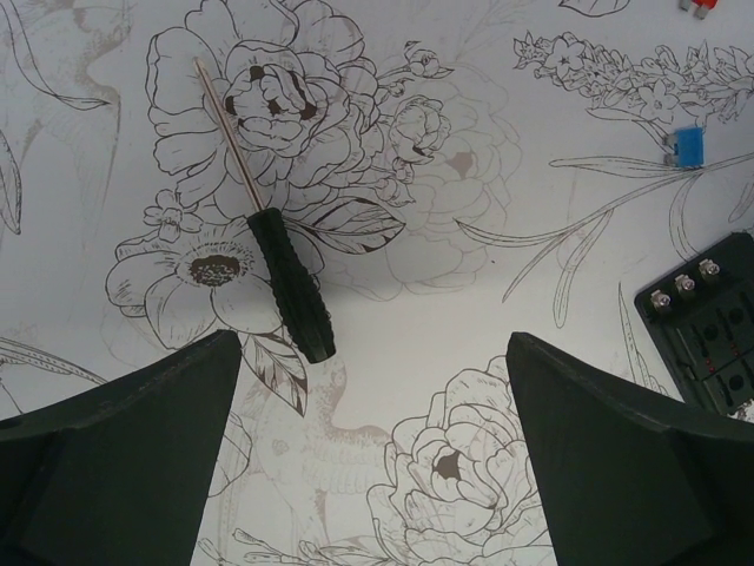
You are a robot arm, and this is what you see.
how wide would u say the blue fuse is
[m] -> 0.015
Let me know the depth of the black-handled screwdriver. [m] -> 0.210
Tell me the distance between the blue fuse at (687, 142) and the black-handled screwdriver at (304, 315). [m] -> 0.212
